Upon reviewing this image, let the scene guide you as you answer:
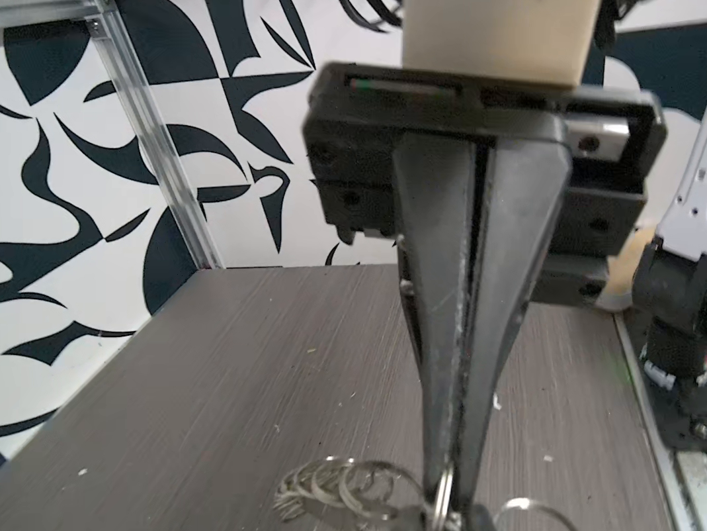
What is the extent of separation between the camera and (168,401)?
1.994ft

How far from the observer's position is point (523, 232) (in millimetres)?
100

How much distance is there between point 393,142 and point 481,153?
2.3 centimetres

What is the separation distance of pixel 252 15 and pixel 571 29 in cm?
68.7

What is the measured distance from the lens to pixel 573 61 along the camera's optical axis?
0.366 ft

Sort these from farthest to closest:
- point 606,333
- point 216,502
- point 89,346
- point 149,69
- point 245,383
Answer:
point 149,69, point 89,346, point 245,383, point 606,333, point 216,502

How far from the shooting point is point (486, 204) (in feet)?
0.339

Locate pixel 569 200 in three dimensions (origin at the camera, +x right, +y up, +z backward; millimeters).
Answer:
(65, 18, -124)

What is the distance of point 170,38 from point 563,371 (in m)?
0.735

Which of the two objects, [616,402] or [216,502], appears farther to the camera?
[216,502]

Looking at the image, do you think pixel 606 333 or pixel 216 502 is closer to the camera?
pixel 216 502

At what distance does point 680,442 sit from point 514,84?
0.404 metres

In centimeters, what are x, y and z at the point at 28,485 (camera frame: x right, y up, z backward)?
(-34.0, -22.3, -55.0)

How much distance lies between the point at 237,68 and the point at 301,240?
11.28 inches

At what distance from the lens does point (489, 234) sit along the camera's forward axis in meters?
0.100

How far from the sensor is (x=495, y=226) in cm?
10.1

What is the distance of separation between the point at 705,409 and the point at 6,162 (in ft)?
2.782

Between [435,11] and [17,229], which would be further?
[17,229]

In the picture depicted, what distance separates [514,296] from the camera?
9.6 centimetres

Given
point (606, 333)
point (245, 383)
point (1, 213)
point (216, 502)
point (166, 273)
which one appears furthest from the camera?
point (166, 273)

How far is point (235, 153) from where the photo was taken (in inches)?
32.59

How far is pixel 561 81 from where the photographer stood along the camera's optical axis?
0.116 meters

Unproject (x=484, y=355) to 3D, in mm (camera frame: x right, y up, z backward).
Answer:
(29, -19, -93)
